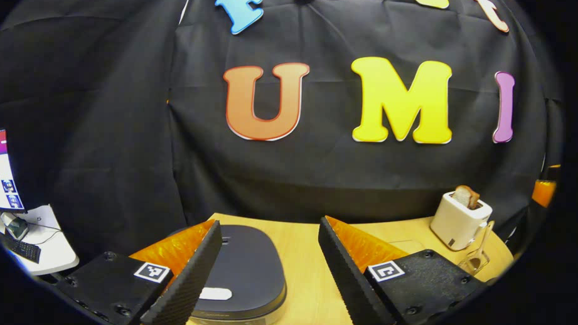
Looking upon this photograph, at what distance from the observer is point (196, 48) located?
0.650 m

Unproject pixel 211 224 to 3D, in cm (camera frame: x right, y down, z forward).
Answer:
(-5.7, 5.5, 13.7)

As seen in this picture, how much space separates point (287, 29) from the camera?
55.9 centimetres

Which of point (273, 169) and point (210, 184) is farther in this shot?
point (210, 184)

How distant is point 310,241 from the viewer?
1.884 feet

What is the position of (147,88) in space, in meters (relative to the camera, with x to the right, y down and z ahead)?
(-0.575, -0.329, 0.605)

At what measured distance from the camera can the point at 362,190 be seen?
0.607 metres

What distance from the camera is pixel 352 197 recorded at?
2.052ft

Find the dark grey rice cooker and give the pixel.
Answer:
(244,272)

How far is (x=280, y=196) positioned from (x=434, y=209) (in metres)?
0.600

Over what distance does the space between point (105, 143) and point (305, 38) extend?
2.835 feet

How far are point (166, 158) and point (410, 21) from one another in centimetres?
111.2

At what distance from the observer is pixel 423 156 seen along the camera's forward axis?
52.2cm

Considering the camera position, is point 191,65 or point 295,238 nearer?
point 295,238

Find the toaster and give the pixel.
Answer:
(460,219)

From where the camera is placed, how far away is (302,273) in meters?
0.436

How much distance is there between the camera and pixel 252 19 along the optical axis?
573 millimetres

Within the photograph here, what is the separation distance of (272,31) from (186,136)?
584 mm

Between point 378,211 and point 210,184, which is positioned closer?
point 378,211
